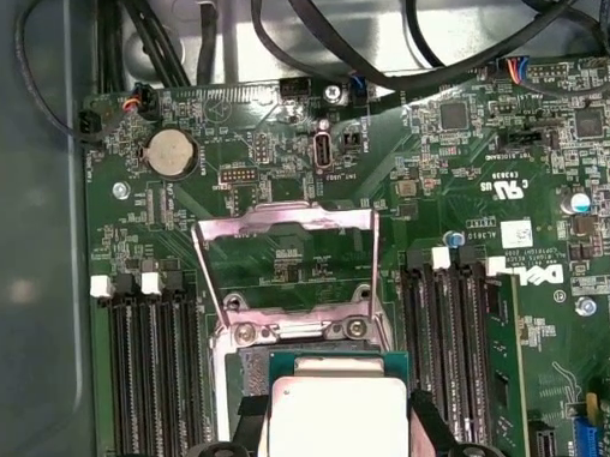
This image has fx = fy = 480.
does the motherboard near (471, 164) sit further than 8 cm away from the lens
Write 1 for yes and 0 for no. 1
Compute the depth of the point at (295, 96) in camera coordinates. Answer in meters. 0.207 m.
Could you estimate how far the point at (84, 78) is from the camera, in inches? 8.4 in.
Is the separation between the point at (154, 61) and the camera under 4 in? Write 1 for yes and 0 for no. 0
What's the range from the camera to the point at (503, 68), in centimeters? 19.5 cm.
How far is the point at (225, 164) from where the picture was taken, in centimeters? 20.7 cm.
